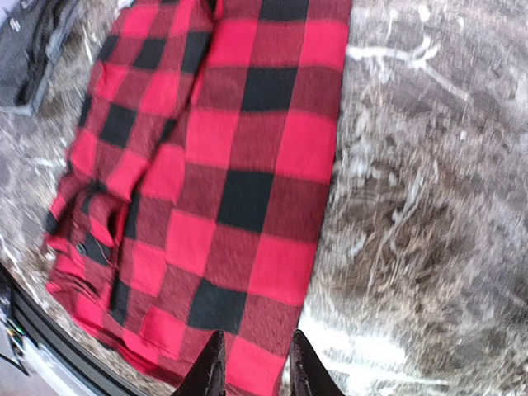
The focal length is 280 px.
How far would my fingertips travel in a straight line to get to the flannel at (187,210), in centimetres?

Around 12.6cm, I'd say.

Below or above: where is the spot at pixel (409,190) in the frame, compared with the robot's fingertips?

The spot at pixel (409,190) appears above the robot's fingertips in the frame.

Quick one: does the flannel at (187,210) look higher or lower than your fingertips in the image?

The flannel at (187,210) is higher in the image.

